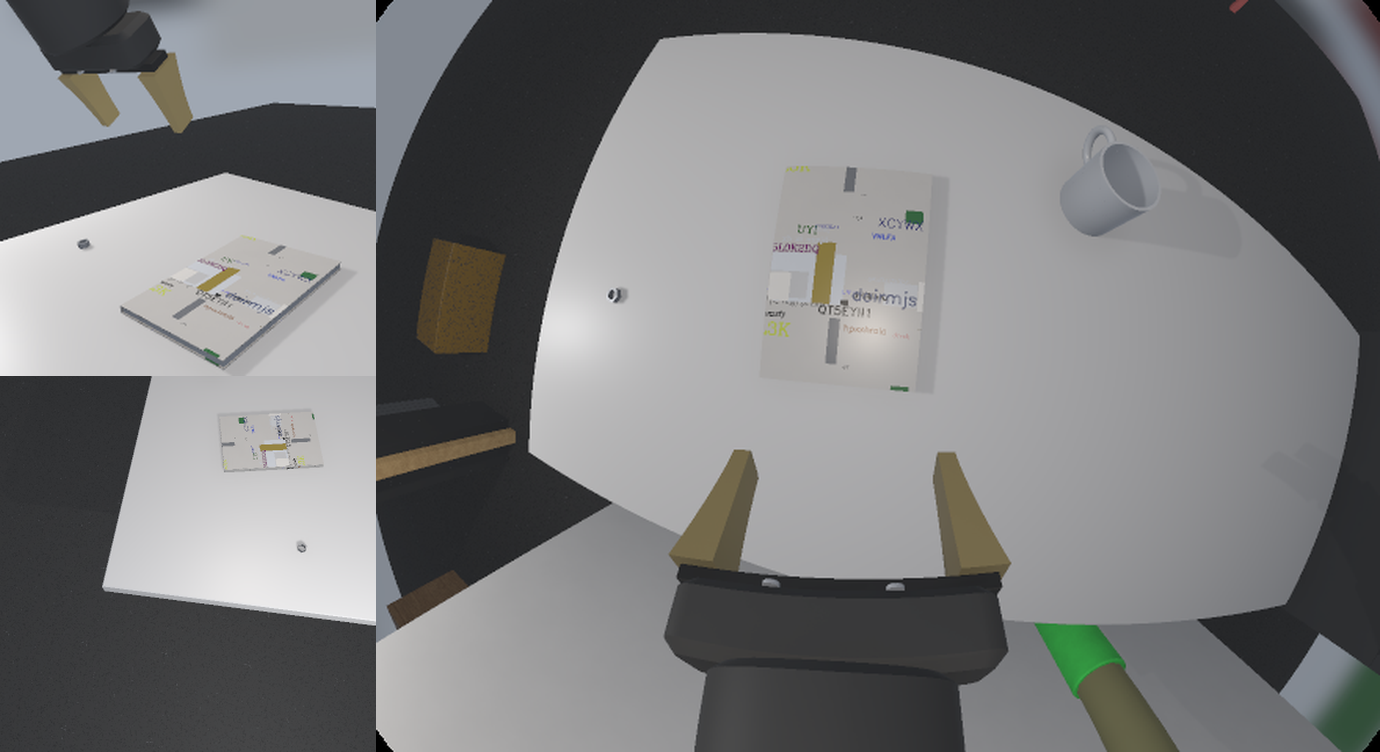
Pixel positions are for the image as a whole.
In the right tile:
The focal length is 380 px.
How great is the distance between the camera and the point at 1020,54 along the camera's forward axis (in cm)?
93.7

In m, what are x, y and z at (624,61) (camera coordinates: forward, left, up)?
(0.944, 1.052, 1.313)

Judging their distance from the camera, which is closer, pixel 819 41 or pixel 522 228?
pixel 819 41

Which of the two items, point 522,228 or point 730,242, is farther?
point 522,228

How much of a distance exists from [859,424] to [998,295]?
0.607ft

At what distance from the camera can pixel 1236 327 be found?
0.353 metres

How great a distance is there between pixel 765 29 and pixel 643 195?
1.213m

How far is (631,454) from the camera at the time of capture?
1.212 feet

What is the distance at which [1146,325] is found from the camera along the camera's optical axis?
355 mm

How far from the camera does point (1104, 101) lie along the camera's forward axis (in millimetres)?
942

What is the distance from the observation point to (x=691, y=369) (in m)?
0.363

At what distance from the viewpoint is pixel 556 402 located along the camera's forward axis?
368 millimetres

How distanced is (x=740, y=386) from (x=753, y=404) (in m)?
0.023

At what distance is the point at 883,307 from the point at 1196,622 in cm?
116.8

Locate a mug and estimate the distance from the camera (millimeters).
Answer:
(1095, 195), 284 millimeters

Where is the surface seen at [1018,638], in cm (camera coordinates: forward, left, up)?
(58.0, -27.0, -50.5)

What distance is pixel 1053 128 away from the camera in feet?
1.127

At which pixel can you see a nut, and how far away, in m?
[616, 295], 0.351 m
